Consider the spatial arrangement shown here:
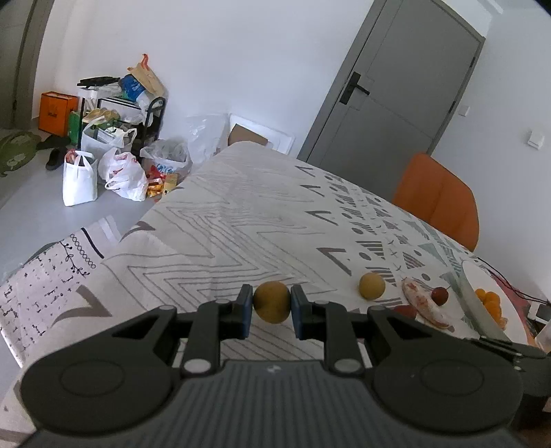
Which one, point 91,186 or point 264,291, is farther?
point 91,186

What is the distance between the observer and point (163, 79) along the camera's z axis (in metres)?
1.439

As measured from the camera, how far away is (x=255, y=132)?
1617 mm

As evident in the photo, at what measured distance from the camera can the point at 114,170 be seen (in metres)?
1.181

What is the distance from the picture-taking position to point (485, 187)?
104.2cm

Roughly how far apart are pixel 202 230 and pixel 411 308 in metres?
0.216

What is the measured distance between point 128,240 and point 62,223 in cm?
125.8

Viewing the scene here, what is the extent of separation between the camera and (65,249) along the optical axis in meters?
0.390

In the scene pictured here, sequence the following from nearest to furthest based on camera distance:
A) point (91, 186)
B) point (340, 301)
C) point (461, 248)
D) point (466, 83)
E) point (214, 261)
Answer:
point (214, 261) → point (340, 301) → point (461, 248) → point (91, 186) → point (466, 83)

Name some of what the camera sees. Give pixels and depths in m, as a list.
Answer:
- cluttered rack (117, 103): 1.355 m
- orange chair (437, 203): 0.830 m
- grey door (396, 86): 1.387 m
- patterned tablecloth (241, 221): 0.257 m
- round yellow-brown fruit (271, 302): 0.132 m

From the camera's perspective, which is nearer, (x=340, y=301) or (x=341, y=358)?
(x=341, y=358)

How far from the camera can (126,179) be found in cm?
119.6

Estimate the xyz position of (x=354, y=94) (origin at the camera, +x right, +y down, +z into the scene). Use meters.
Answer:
(0.526, -0.888, 1.453)

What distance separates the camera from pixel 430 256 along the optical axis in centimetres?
39.8

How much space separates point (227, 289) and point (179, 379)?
130 mm

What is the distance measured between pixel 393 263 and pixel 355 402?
1.032 ft

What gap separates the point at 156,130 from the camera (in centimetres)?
158.9

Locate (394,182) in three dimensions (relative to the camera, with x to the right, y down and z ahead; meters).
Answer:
(0.904, -0.364, 1.754)
